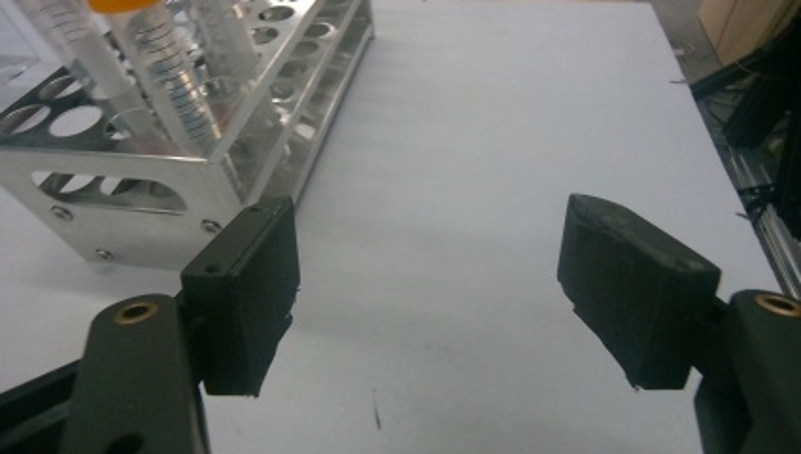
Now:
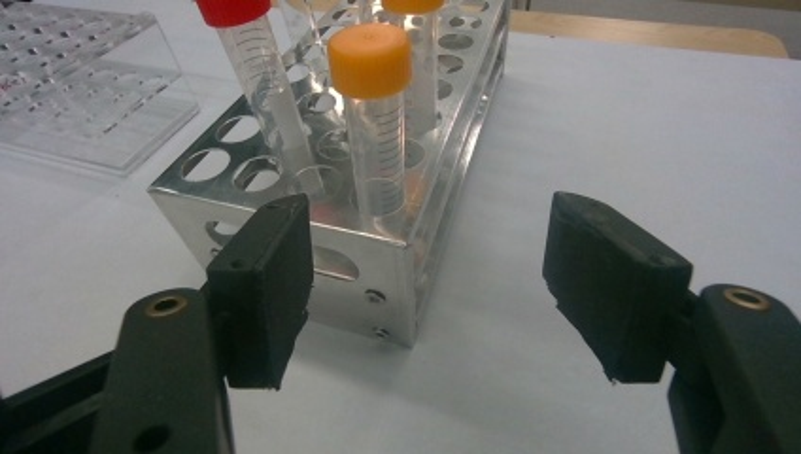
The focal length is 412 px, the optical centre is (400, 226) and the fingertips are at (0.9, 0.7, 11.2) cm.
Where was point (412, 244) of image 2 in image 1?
[220, 163]
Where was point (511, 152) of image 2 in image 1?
[376, 103]
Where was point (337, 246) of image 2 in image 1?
[153, 176]
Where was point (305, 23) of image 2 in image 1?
out of view
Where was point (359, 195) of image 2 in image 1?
[165, 123]
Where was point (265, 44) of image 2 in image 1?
out of view
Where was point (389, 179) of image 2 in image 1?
[182, 100]
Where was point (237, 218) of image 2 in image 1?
[55, 164]
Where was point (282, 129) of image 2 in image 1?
[96, 77]
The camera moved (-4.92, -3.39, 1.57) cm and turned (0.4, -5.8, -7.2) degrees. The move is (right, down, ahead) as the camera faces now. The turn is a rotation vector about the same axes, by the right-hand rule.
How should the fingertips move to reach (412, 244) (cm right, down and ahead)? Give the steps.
In image 1: (220, 163)
Lens distortion: small
Corrected for the turn = (220, 163) rotated by (-0.4, 5.8, 7.2) degrees = (276, 150)
Parallax in x = 276 - 412 = -136 px
Pixels from centre = 276 - 400 = -124 px
Depth = (focal length · move right - pixels from centre · move ahead) / parallax = (412 · (-4.92) - (-124) · 1.57) / (-136) = (-2027.04 - (-194.68)) / (-136) = -1832.36 / (-136) = 13.5 cm
Right of the camera = (x - centre x) · depth / focal length = (412 - 400) · 13.5 / 412 = 0.4 cm
Down from the camera = (y - centre y) · depth / focal length = (244 - 226) · 13.5 / 412 = 0.6 cm
From the fingertips = (right, down, depth) - fingertips = (0.4, 0.6, 13.5) - (0.9, 0.7, 11.2) = (-0.5, -0.1, 2.3) cm
Is that point where the fingertips would close? no
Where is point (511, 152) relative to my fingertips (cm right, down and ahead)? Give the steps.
In image 1: (376, 103)
Lens distortion: small
Corrected for the turn = (376, 103) rotated by (-0.4, 5.8, 7.2) degrees = (433, 107)
Parallax in x = 433 - 511 = -78 px
Pixels from centre = 433 - 400 = 33 px
Depth = (focal length · move right - pixels from centre · move ahead) / parallax = (412 · (-4.92) - 33 · 1.57) / (-78) = (-2027.04 - 51.81) / (-78) = -2078.85 / (-78) = 26.7 cm
Right of the camera = (x - centre x) · depth / focal length = (511 - 400) · 26.7 / 412 = 7.2 cm
Down from the camera = (y - centre y) · depth / focal length = (152 - 226) · 26.7 / 412 = -4.8 cm
From the fingertips = (right, down, depth) - fingertips = (7.2, -4.8, 26.7) - (0.9, 0.7, 11.2) = (6.3, -5.5, 15.5) cm
Is that point where the fingertips would close? no
